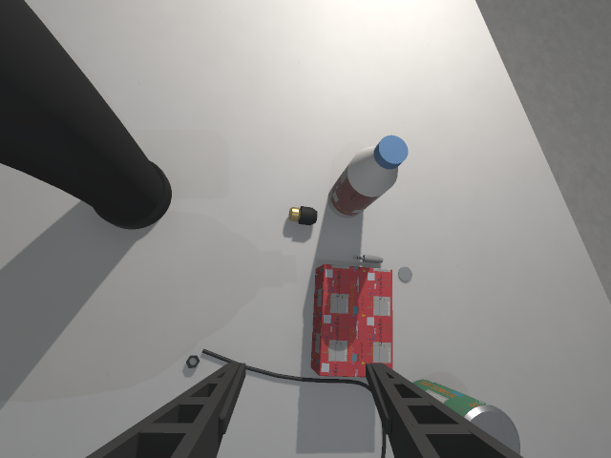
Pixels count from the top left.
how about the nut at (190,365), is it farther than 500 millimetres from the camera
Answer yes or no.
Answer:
no
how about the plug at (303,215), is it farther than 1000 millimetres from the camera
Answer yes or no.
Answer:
no
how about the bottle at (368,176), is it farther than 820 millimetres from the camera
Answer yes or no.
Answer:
no
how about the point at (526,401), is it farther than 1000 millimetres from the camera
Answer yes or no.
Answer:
no
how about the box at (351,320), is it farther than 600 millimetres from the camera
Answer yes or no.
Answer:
no
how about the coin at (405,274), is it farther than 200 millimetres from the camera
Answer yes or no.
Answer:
yes
